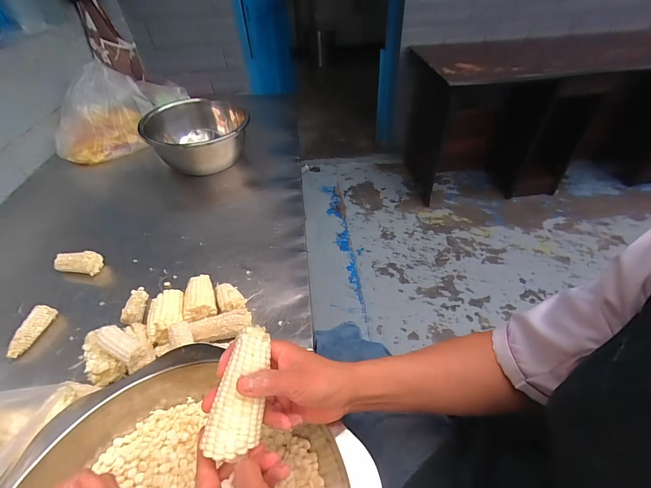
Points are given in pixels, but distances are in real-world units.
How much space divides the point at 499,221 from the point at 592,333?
162.3 cm

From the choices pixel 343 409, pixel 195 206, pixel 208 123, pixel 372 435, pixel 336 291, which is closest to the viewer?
pixel 343 409

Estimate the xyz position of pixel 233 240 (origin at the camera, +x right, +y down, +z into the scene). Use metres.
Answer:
(-0.213, -0.008, 0.734)

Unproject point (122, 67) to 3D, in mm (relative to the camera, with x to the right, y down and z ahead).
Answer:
(-842, -732, 1322)

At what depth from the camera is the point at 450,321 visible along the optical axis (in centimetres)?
128.6

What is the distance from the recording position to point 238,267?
670 millimetres

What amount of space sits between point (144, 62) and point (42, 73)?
736 millimetres

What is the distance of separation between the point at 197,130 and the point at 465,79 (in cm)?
117.3

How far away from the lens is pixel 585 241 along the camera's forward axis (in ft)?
5.206

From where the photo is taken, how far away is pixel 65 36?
3.723 ft

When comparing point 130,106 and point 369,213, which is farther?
point 369,213

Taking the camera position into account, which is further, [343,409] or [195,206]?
[195,206]

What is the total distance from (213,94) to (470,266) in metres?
1.675

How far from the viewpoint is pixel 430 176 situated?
6.685 feet

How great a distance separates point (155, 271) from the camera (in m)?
0.686

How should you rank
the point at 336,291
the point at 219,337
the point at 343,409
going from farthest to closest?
the point at 336,291 → the point at 219,337 → the point at 343,409

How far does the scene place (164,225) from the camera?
2.622ft

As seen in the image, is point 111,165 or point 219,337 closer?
point 219,337

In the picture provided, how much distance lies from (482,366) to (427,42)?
6.232ft

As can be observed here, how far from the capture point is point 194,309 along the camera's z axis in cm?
54.9

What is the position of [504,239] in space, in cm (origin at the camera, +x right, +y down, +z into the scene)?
(91.1, -2.3, 162.0)

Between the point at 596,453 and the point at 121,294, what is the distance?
2.367 feet

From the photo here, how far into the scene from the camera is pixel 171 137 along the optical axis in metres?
0.989
